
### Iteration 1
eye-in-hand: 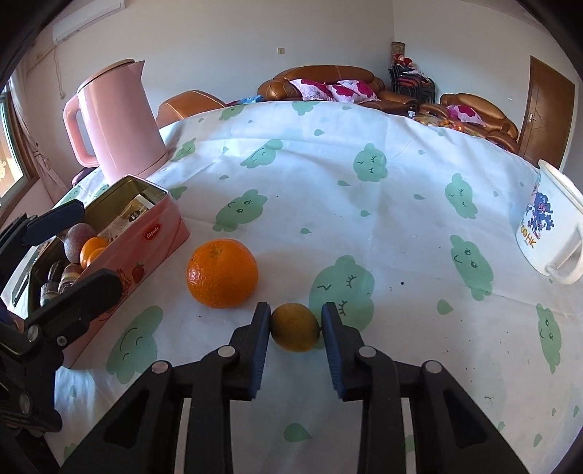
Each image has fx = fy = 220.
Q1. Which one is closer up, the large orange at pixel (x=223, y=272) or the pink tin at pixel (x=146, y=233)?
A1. the large orange

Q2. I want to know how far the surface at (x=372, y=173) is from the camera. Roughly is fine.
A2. roughly 24 centimetres


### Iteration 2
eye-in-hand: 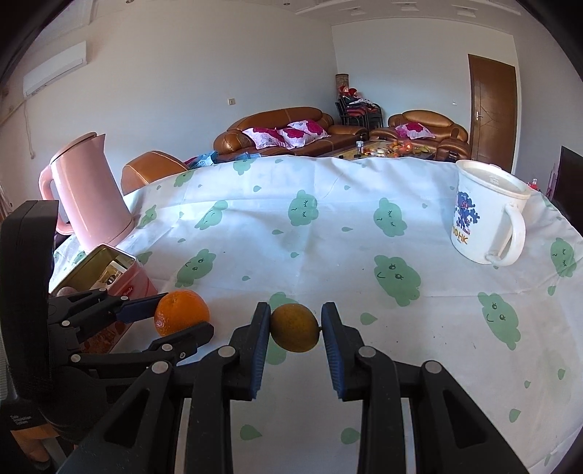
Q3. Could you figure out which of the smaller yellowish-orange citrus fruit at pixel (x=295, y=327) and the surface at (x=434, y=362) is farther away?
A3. the smaller yellowish-orange citrus fruit at pixel (x=295, y=327)

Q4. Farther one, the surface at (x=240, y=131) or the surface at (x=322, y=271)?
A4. the surface at (x=240, y=131)

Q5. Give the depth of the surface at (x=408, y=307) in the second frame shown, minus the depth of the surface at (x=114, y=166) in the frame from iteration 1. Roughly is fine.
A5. -11 centimetres

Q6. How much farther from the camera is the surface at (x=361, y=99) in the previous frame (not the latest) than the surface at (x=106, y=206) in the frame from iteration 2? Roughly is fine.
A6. 178 centimetres


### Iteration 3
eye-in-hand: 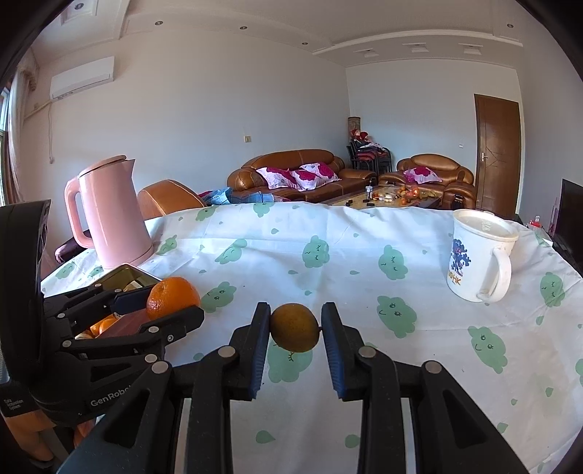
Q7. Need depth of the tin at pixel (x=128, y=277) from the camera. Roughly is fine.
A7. roughly 29 centimetres

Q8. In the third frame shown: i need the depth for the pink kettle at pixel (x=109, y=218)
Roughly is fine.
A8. roughly 32 centimetres

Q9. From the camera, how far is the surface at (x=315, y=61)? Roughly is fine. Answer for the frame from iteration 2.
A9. roughly 291 centimetres

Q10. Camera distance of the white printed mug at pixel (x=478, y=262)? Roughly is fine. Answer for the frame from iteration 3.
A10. roughly 19 centimetres

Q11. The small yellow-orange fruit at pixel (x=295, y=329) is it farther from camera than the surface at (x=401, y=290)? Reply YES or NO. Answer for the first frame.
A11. NO

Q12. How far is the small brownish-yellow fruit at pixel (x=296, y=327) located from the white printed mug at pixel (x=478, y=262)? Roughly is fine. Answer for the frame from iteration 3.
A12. roughly 22 centimetres

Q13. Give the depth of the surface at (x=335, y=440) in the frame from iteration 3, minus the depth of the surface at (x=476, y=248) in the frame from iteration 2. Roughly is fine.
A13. -7 centimetres

